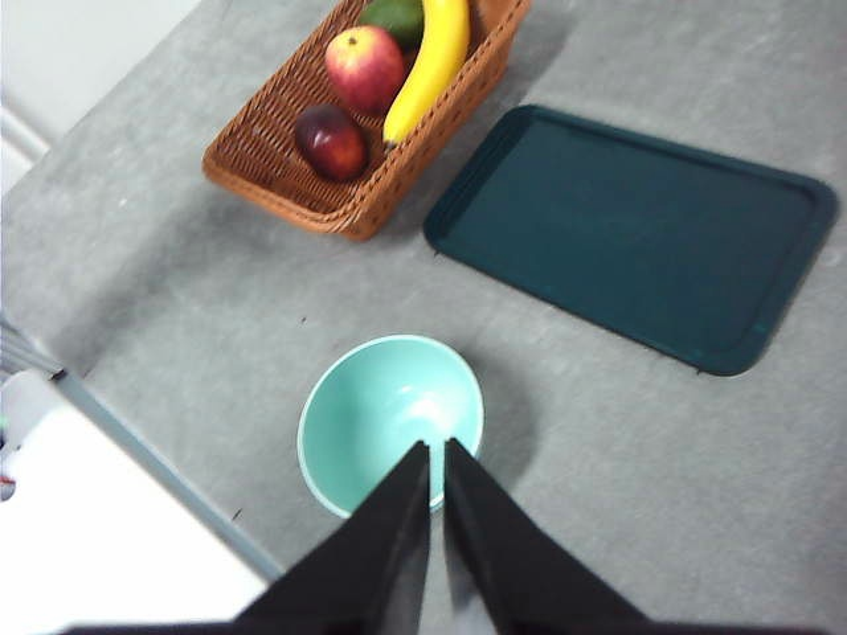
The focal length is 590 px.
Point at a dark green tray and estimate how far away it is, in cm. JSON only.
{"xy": [637, 232], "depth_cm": 43.2}
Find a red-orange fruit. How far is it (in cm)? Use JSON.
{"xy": [367, 66], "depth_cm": 51.6}
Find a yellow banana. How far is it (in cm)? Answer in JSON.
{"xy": [430, 58], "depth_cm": 51.4}
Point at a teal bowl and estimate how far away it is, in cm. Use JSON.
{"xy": [389, 418], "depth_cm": 42.1}
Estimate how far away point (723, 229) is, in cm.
41.3
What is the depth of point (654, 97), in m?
0.49
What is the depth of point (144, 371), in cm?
51.3
